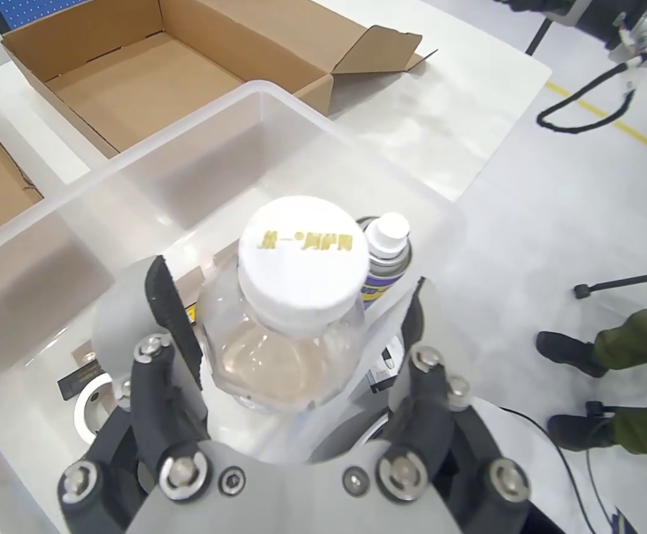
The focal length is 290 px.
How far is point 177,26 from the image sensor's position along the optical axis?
1.288 feet

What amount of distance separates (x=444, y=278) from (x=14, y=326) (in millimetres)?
1217

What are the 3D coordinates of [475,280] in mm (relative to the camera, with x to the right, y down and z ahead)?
(611, 53, 1194)

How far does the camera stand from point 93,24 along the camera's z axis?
1.128 ft

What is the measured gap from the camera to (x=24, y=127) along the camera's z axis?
29.8cm

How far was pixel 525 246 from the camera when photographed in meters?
1.316

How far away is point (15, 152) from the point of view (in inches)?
11.06

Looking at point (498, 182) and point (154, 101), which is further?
point (498, 182)

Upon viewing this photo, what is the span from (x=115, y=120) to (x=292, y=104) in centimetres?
24.5

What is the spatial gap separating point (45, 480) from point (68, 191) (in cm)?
19.2

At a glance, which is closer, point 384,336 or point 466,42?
point 384,336

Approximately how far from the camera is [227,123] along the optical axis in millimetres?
226

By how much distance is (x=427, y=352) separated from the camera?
0.092 m

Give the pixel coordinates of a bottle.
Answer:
(300,257)

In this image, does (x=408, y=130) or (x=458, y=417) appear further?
(x=408, y=130)

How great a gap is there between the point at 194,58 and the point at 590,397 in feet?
4.931

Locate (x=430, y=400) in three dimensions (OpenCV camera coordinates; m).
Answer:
(0.029, 0.036, 0.079)

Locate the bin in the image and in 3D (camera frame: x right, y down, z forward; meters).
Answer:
(274, 92), at (-0.038, -0.137, 0.227)

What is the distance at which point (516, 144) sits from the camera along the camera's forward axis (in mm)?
1672
